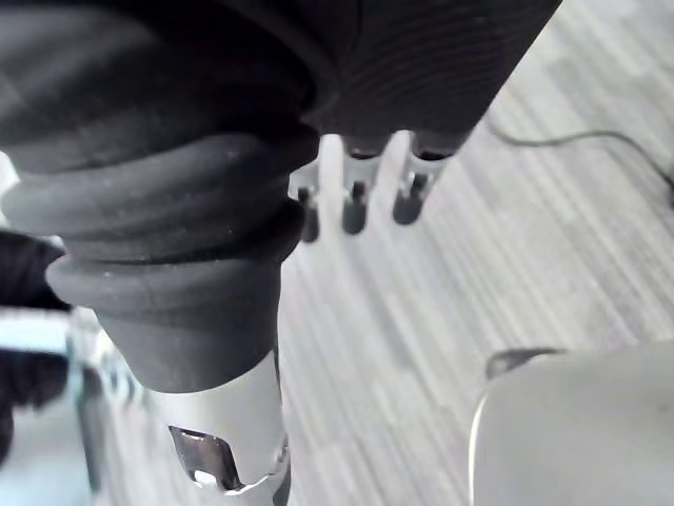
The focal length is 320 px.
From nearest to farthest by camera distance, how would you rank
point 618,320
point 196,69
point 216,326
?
1. point 196,69
2. point 216,326
3. point 618,320

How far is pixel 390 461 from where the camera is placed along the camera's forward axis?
1.822ft

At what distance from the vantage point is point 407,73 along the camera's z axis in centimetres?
6.9

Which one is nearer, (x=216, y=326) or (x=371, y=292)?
(x=216, y=326)

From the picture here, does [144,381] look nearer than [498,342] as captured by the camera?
Yes

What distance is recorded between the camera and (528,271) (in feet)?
1.586

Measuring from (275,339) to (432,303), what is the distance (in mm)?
497

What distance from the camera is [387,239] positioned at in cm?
58.8

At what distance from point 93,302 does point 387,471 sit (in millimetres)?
626

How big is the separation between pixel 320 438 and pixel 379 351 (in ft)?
0.697

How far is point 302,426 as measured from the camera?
63.5 centimetres

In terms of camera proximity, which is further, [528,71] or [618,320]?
[528,71]

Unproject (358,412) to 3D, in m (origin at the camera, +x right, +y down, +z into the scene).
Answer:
(0.055, 0.271, 0.587)

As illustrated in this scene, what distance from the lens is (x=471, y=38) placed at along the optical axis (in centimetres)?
6.4

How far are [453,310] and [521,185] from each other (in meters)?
0.224

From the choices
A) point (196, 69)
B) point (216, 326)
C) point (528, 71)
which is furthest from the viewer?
point (528, 71)

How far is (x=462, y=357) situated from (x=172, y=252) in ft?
1.761

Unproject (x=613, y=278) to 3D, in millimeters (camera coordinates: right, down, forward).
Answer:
(405, 19, 450)

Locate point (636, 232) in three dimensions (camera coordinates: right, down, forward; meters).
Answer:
(0.434, -0.047, 0.444)

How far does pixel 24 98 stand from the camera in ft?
0.141

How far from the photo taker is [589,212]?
0.462 m

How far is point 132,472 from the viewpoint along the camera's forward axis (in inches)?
33.09

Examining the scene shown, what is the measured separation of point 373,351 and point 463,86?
54.3 centimetres
